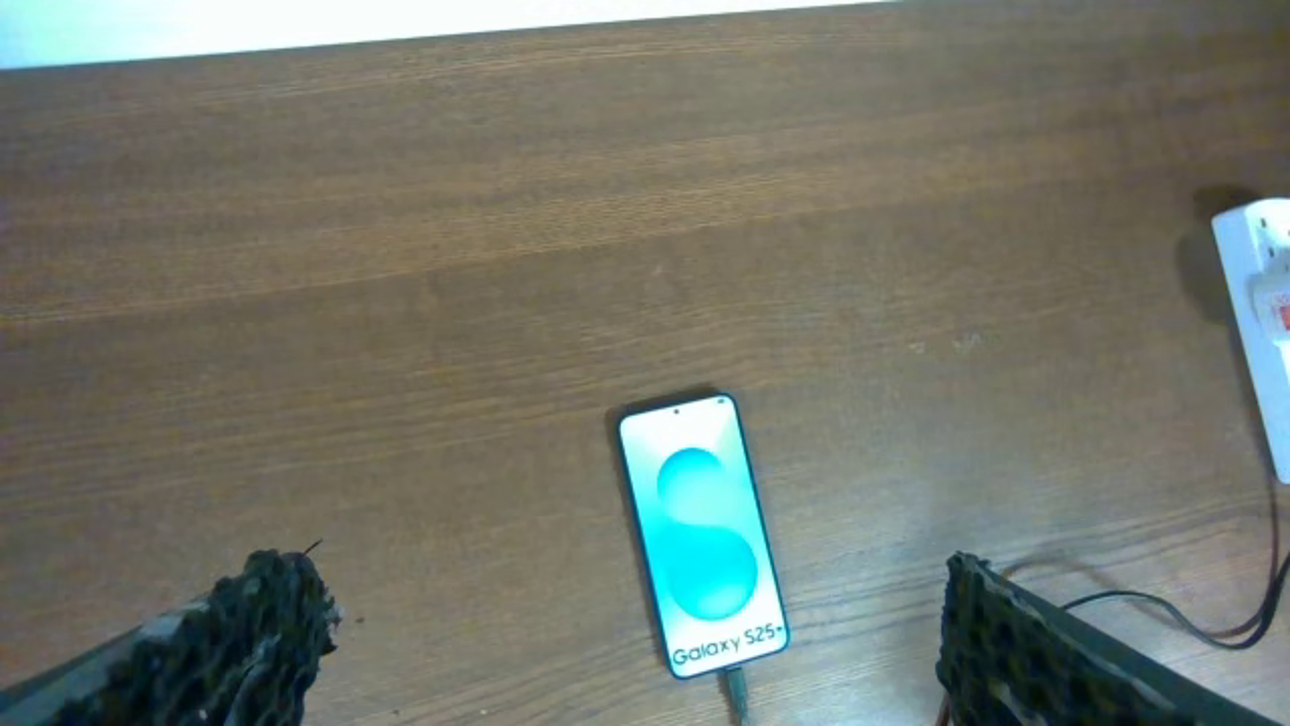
> Compute the norm of the vector from the phone near <718, 603> to the socket near <1252, 228>. I need it in cm.
47.1 centimeters
> real length of the phone? I need it in cm.
15.6 centimeters
> Which one is farther, camera-wise: the phone or the socket?
the socket
> How wide do my fingers need to spread to hold the phone? I need it in cm.
7.3 centimeters
